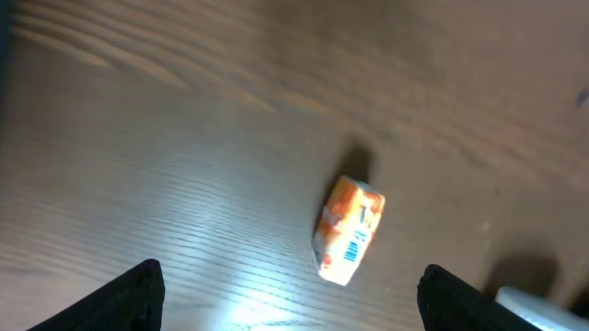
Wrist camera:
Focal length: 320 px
Operator: How far apart are the spot at <126, 281> and the spot at <375, 200> in real space, point to point, in cm? Tell me briefly.
Robot: That's roughly 18.7 cm.
Operator: What distance is there between the spot at <563, 89> and the spot at <316, 315>, in cm? Tell me briefly.
Robot: ~30.5 cm
Operator: Tell me how far into the scene the spot at <126, 281> sits, measured from the camera. Answer in cm. Tell me briefly.
Robot: About 7.8 cm.
